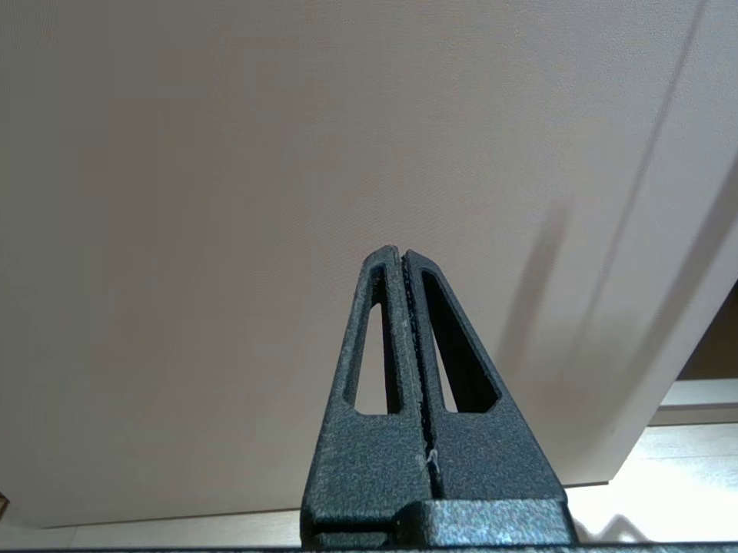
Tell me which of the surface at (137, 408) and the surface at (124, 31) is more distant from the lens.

the surface at (137, 408)

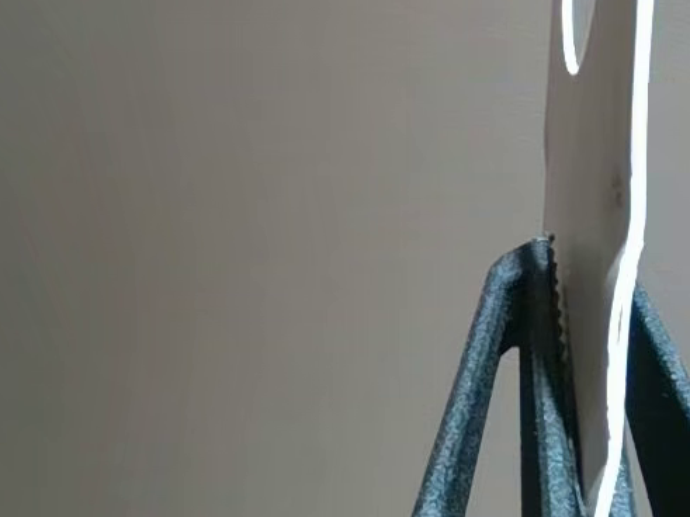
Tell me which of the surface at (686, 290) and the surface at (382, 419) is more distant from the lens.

the surface at (382, 419)

